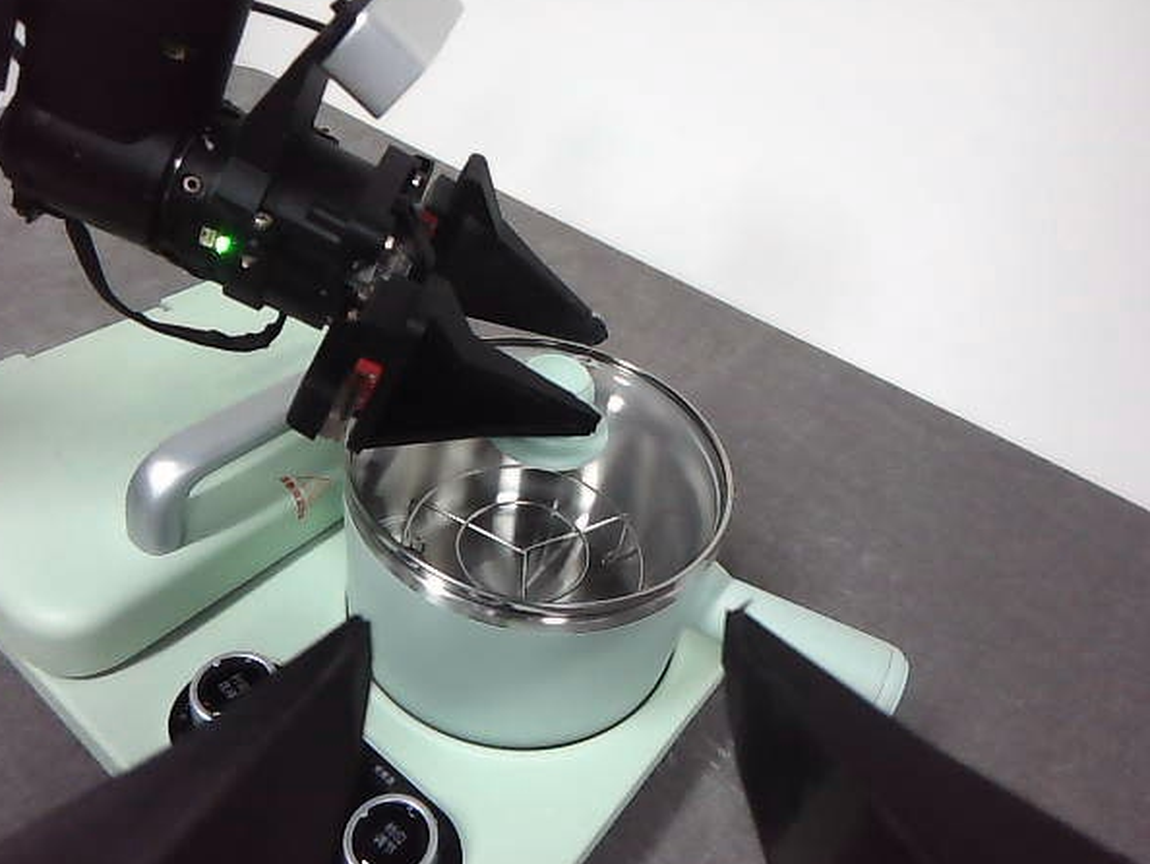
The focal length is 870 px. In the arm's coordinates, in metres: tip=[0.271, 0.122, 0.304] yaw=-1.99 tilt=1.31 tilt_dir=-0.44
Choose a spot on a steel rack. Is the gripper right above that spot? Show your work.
Steel rack: pixel (527, 535)
Where the gripper would land: below the image
Gap right in the image ≈ 0.012 m
Gap up in the image ≈ 0.221 m
Image right, in the arm's axes = (cos(yaw), sin(yaw)) = (cos(-1.99), sin(-1.99)) = (-0.407, -0.913)
Image up, in the arm's axes = (-sin(yaw), cos(yaw)) = (0.913, -0.407)
Move = gap right · image right + gap up · image up = 0.012 · (-0.407, -0.913) + 0.221 · (0.913, -0.407) = (0.197, -0.101) m
New position = tip + move = (0.271, 0.122) + (0.197, -0.101) = (0.468, 0.021) m
Length of the move = √(0.197² + (-0.101)²) = 0.221 m
Lined up (within 0.02 m)? 0.221 ≥ 0.02, so no
